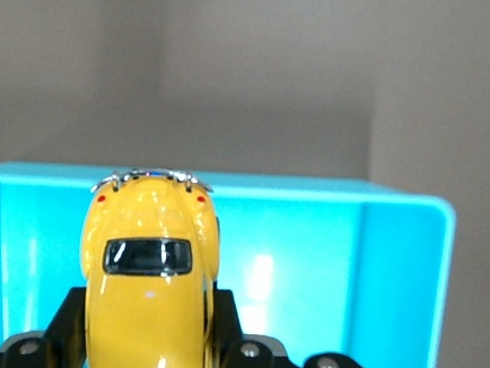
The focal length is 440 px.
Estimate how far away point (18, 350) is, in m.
0.115
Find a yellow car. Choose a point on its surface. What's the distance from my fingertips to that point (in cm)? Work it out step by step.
Where the fingertips would meet: pixel (153, 314), depth ≈ 16.4 cm
Yellow car: pixel (150, 238), depth ≈ 13.5 cm
Ahead = object depth - fingertip depth = 13.5 - 16.4 = -2.9 cm
Right of the fingertips ≈ 0.1 cm
Down from the fingertips ≈ -3.4 cm
Straight-line distance = sqrt(ahead^2 + right^2 + down^2) = sqrt((-2.9)^2 + 0.1^2 + (-3.4)^2) = 4.5 cm
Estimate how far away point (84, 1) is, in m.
0.330
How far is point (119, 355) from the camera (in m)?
0.129
